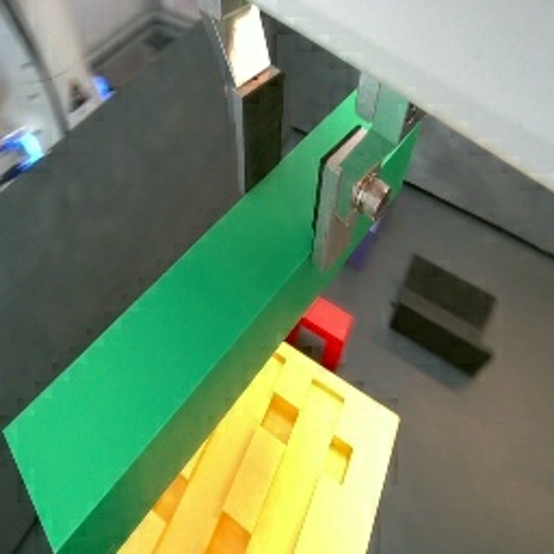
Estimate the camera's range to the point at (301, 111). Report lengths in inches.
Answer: 26.1 inches
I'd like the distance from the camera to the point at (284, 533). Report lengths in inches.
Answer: 12.6 inches
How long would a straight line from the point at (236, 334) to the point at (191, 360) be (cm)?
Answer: 1.9 centimeters
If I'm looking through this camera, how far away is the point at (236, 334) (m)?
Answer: 0.137 meters
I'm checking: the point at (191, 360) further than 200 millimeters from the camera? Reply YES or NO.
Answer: NO
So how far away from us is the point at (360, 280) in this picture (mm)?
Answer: 513 millimeters
